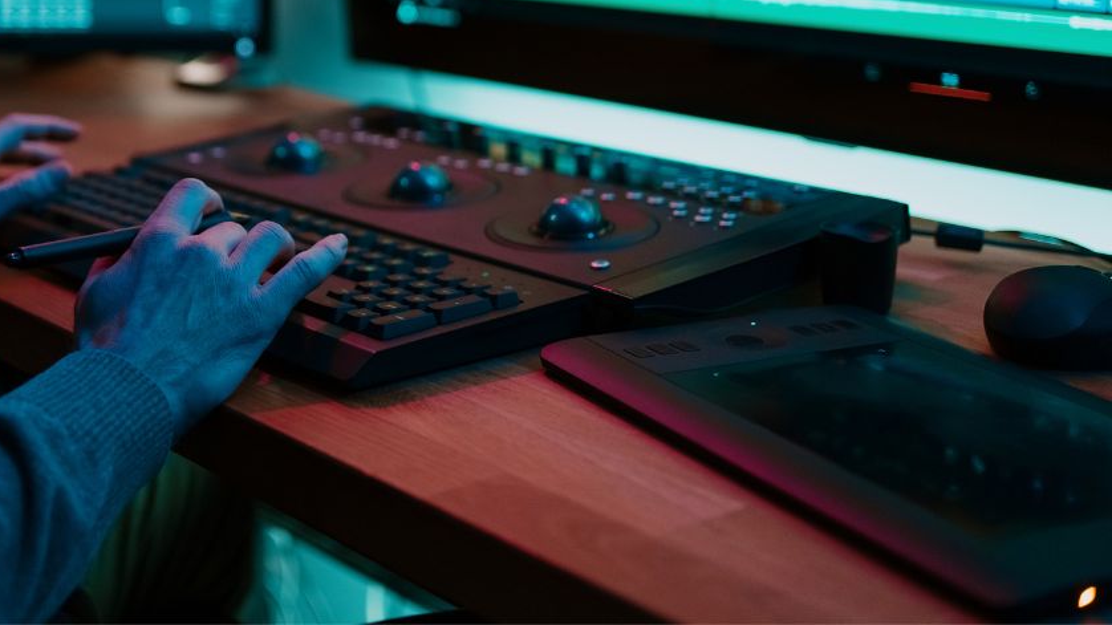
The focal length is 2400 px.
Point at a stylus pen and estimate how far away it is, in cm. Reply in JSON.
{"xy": [90, 244], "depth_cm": 144.2}
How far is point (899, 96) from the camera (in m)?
1.629
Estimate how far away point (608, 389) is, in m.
1.334
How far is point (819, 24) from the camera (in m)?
1.666
